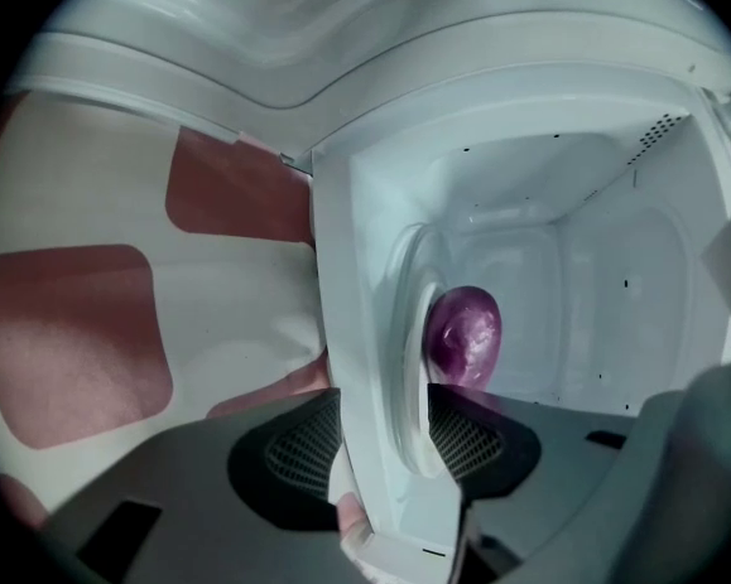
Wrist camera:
Q1. What is the depth separation between point 277,322 and point 517,321, the farther of the two (centimetres)? Just the number.
A1. 14.6

Q2. Find the distance between point 511,298 and the camera. Answer in centimetres. Just the number.
A2. 24.9

Q3. how about point 538,264, is it farther than 9 centimeters from the camera
Write 1 for yes and 0 for no.
A3. 1

